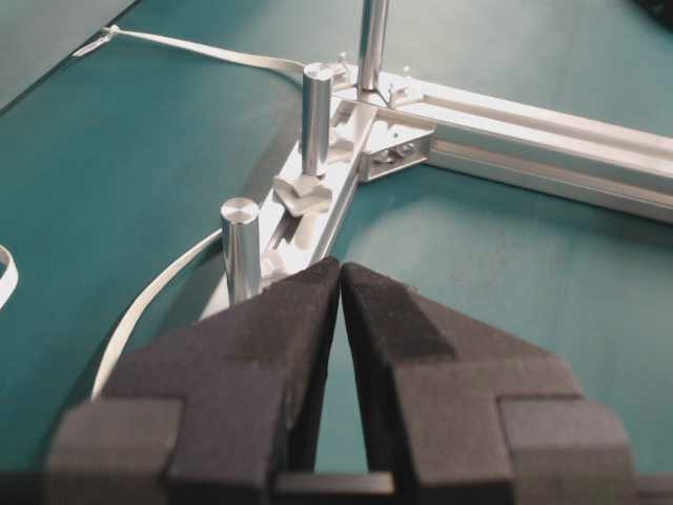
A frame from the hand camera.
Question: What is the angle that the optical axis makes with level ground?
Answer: 46 deg.

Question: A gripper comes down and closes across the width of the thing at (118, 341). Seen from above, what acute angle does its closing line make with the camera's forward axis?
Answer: 62 deg.

